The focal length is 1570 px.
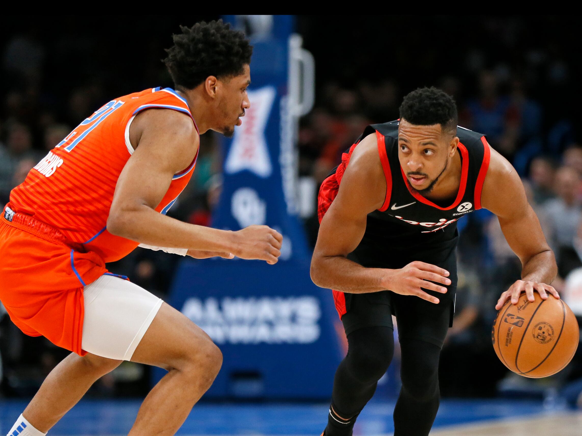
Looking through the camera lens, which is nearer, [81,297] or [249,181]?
[81,297]

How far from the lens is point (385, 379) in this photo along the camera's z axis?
50.2ft

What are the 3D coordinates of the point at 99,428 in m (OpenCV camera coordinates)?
(-1.46, 1.60, 11.89)

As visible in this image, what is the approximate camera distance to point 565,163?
18.8m

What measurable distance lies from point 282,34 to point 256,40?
26 cm

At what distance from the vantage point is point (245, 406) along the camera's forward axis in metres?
14.6

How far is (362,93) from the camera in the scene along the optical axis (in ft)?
78.2

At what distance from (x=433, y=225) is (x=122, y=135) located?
170cm

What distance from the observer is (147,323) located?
20.2ft

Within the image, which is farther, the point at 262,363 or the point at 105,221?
the point at 262,363

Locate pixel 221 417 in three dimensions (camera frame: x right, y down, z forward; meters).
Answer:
(-0.58, 1.69, 13.22)

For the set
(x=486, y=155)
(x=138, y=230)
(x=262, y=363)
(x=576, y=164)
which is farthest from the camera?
(x=576, y=164)

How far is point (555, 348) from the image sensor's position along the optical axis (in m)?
6.58

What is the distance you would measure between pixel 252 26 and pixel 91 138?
29.3 ft

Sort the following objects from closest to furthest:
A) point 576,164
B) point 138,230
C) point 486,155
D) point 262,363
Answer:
point 138,230
point 486,155
point 262,363
point 576,164

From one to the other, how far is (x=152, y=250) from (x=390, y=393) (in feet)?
10.8

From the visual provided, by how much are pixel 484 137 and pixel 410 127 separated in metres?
0.94

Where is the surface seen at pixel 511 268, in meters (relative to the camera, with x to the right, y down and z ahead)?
(2.18, 0.50, 15.47)

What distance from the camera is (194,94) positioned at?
6656mm

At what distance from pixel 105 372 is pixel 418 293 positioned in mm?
1674

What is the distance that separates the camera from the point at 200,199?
1701cm

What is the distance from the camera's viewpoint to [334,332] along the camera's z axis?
14469 mm

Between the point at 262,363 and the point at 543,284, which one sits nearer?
the point at 543,284
